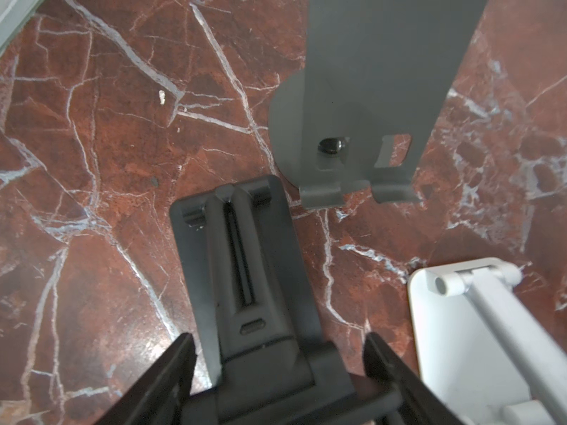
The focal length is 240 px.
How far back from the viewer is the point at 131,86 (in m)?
0.155

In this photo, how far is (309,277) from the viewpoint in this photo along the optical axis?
15.5 centimetres

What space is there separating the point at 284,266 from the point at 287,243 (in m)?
0.013

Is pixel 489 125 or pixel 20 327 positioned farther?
pixel 489 125

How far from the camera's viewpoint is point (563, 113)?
171 mm

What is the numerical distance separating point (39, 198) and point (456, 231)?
272 millimetres

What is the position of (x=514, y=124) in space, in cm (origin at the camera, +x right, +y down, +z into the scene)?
(16.0, -5.7, 16.8)

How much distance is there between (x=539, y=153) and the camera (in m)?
0.168

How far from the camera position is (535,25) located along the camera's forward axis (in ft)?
0.568

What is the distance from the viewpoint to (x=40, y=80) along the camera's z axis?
15.2 cm

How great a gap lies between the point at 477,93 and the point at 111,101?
9.78 inches

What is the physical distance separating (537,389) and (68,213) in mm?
258

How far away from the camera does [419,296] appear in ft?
0.492

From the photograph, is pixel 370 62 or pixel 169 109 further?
pixel 169 109

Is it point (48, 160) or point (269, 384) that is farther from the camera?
point (48, 160)

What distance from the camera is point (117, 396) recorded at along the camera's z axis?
14.5 centimetres

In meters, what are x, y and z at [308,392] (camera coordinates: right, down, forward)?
(0.007, 0.044, 0.063)

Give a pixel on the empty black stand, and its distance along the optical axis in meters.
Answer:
(235, 257), 0.103 meters
